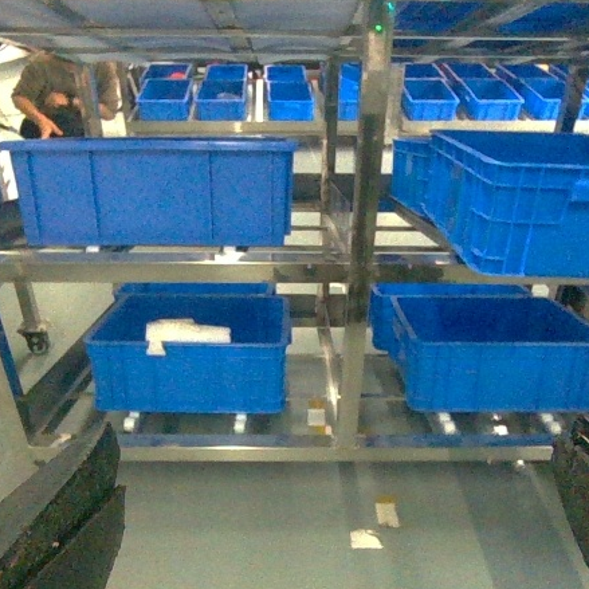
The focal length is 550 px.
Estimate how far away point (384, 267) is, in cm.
88.5
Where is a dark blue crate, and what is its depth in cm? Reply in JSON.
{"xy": [470, 353], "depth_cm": 113.5}
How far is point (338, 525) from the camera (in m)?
1.254
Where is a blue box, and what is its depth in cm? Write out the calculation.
Location: (238, 376)
Edges: (89, 354), (285, 354)
Size in the image = 285 - 89 = 196 px
Physical size ≈ 40.6 cm
Depth = focal length * physical size / size in the image = 550 * 40.6 / 196 = 113.9 cm
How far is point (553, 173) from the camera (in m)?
0.722
